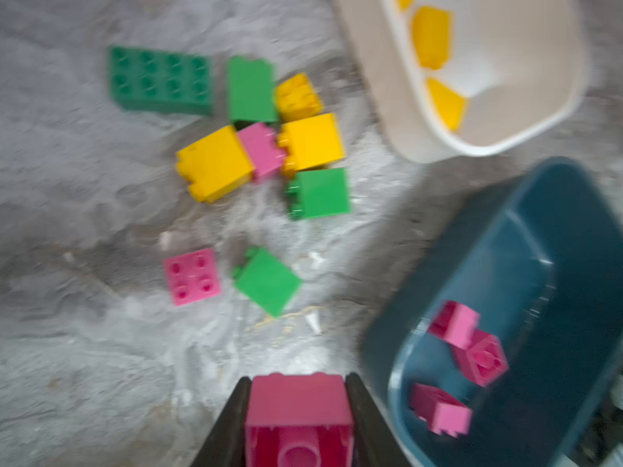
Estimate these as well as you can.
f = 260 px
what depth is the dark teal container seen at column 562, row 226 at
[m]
0.260 m.

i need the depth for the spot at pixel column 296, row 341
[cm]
21.5 cm.

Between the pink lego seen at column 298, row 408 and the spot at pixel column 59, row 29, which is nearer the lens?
The pink lego seen at column 298, row 408.

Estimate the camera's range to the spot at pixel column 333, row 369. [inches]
8.8 in.

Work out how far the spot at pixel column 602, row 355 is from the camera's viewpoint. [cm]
23.1 cm.

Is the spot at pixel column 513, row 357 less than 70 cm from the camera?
Yes.

